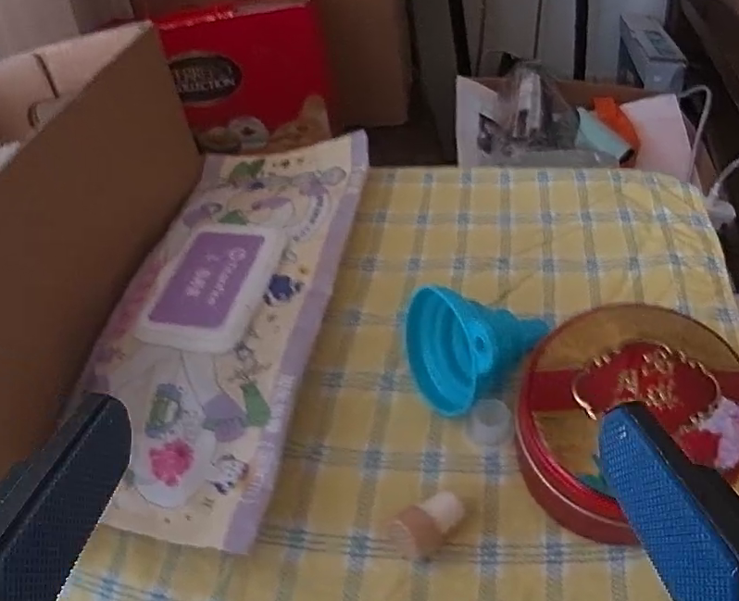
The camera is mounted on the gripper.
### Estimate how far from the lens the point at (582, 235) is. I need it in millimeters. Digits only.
358

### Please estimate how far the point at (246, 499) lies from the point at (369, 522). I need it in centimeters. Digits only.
6

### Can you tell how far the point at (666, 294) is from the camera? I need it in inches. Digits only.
12

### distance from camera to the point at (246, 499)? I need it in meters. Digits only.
0.24

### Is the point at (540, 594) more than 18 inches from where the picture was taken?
Nope

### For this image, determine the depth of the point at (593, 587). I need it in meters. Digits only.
0.21

